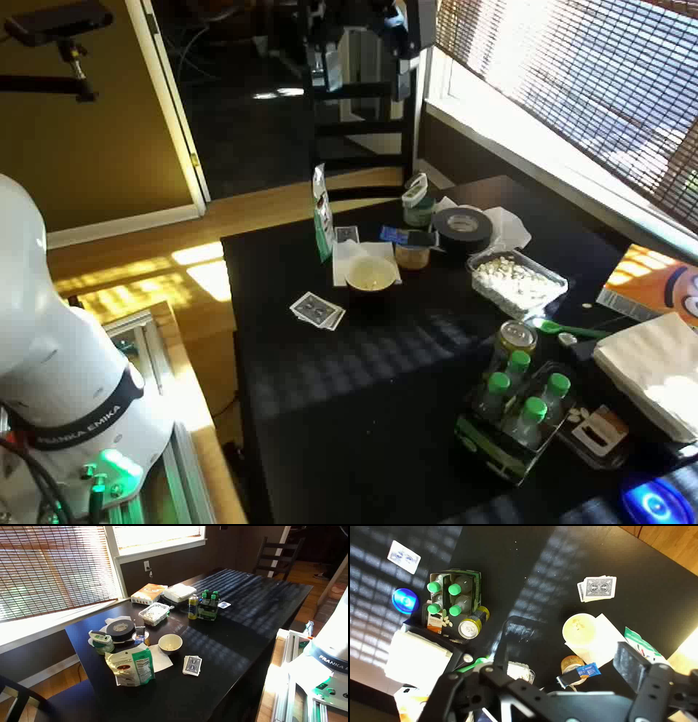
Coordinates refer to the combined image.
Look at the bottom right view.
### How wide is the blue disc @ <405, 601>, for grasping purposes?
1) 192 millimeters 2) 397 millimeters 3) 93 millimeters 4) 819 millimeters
3

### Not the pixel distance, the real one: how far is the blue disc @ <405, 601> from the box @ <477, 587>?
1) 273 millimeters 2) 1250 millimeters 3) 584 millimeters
1

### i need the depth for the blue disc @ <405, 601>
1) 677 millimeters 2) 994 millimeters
1

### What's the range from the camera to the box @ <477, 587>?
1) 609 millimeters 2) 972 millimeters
1

